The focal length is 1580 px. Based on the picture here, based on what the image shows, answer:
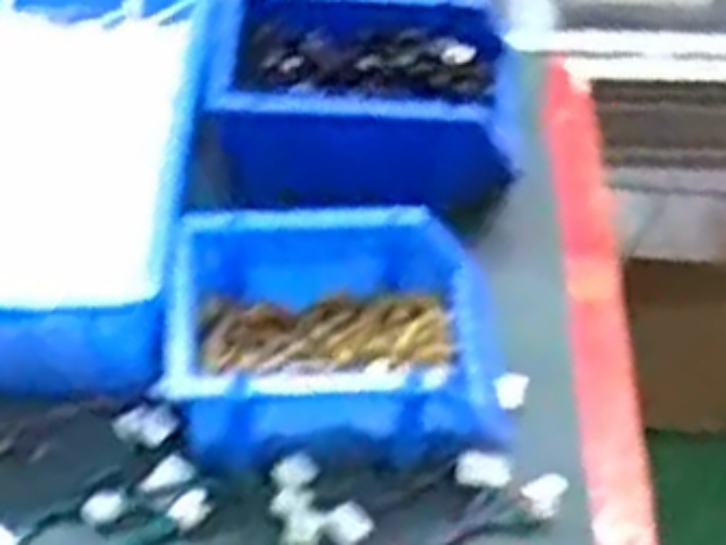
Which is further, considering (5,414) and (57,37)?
(57,37)

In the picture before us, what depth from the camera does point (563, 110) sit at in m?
0.876

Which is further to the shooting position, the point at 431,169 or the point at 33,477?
the point at 431,169

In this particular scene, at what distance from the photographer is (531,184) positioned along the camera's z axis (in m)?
0.814

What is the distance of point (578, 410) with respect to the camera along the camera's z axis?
74.3cm

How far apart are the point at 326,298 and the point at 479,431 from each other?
0.109 meters

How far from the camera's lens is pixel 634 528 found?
2.319ft

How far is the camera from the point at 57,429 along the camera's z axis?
72.9 cm

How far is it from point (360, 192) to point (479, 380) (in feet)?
0.453

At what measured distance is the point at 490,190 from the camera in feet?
2.610

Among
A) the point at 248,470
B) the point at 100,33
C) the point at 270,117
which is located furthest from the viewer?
the point at 100,33

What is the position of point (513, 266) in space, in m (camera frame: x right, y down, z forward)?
(0.075, -0.003, 0.794)

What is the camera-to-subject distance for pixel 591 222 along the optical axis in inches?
32.92

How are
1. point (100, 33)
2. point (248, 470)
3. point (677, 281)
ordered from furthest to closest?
point (677, 281) → point (100, 33) → point (248, 470)

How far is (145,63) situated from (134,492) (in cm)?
27.4

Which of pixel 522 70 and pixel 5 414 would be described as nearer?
pixel 5 414

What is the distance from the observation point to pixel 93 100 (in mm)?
887

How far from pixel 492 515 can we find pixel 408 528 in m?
0.038

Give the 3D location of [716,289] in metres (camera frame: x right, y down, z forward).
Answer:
(0.335, 0.016, 1.514)

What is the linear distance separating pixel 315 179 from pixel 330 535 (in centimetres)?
19.9

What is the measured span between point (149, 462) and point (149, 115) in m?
0.242

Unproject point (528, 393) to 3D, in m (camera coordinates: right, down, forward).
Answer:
(0.078, 0.057, 0.748)

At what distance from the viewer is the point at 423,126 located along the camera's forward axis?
2.556 feet
